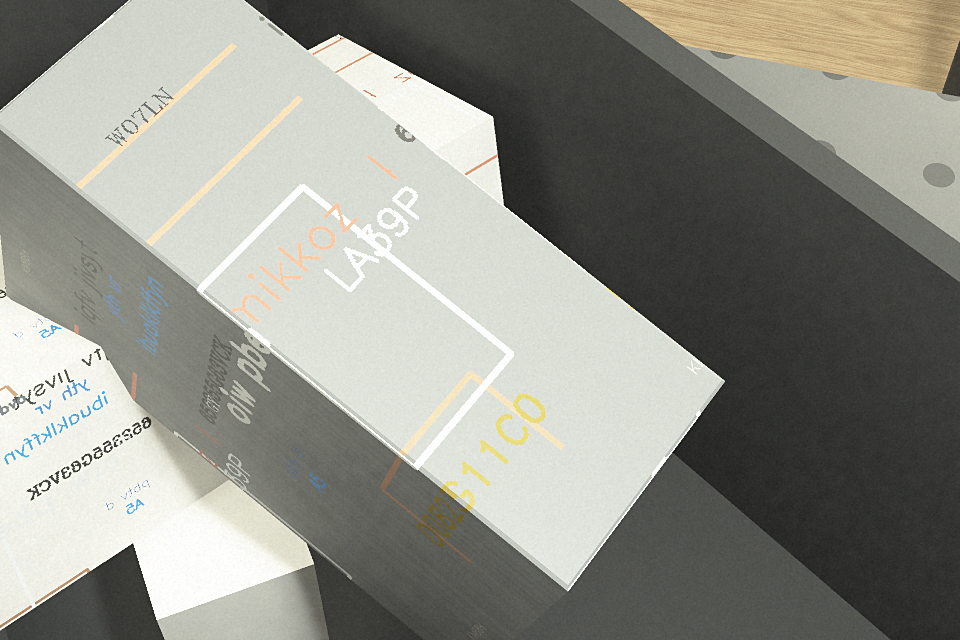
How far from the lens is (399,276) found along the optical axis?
35.3cm

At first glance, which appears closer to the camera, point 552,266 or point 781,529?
point 552,266

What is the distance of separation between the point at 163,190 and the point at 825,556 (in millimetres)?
256

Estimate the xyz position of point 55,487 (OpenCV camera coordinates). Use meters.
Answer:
(-0.112, 0.044, 0.421)

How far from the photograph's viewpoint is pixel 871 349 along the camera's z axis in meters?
0.42

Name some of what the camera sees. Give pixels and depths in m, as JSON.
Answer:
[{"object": "block", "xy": [230, 573], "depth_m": 0.449}]

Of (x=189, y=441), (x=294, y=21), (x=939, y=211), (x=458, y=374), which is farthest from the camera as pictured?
(x=939, y=211)

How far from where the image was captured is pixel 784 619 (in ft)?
1.66

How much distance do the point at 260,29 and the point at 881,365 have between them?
0.18 meters

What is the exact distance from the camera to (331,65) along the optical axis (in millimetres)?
504

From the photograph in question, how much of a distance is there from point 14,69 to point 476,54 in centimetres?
14.9

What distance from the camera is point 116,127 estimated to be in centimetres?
35.2

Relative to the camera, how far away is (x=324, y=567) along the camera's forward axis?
511mm

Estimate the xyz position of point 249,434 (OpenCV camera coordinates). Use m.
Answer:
(-0.056, 0.028, 0.387)

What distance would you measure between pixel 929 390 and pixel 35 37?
0.964 ft

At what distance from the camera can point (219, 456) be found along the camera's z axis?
16.30 inches

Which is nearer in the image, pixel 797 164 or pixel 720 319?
pixel 797 164

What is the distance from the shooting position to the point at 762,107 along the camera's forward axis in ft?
1.33
